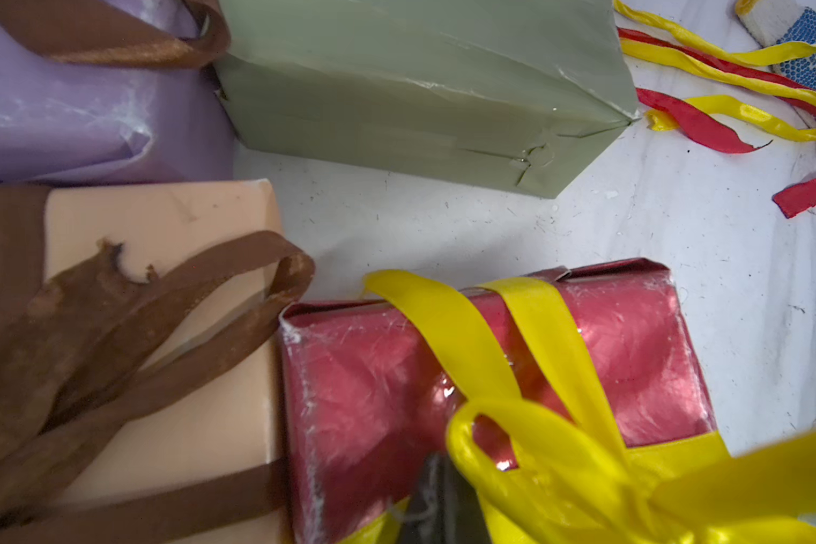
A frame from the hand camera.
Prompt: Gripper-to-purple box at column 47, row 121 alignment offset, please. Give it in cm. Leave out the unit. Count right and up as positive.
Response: (-10.1, 7.8)

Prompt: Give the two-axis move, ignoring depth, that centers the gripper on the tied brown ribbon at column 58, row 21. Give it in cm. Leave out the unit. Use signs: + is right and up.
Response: (-9.8, 9.9)

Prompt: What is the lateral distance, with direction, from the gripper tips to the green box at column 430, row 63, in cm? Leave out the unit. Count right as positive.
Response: -0.7

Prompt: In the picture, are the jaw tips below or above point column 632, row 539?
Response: above

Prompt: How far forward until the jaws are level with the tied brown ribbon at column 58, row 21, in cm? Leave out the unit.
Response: 4.5

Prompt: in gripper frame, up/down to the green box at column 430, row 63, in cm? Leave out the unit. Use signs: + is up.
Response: 9.1

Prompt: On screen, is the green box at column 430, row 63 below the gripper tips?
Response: no

